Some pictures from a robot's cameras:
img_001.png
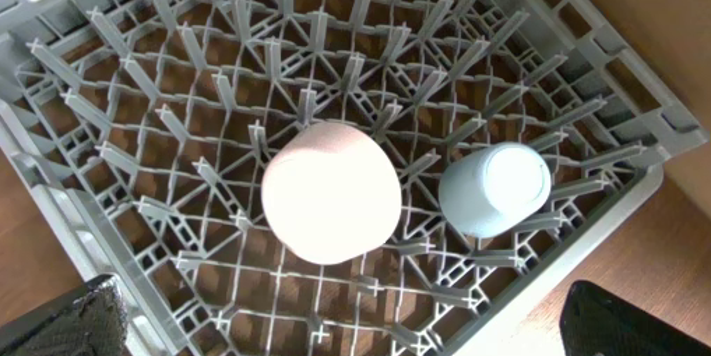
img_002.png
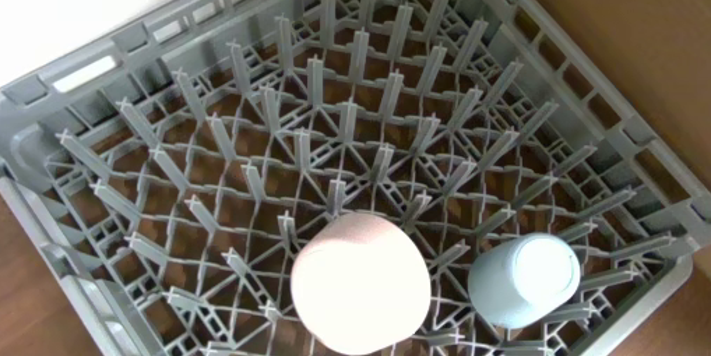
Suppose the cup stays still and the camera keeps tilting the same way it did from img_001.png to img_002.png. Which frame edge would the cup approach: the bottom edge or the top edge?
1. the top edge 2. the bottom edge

2

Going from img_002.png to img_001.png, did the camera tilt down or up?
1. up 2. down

2

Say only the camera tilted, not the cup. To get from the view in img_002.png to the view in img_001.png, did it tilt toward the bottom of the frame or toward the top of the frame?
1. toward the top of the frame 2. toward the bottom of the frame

2

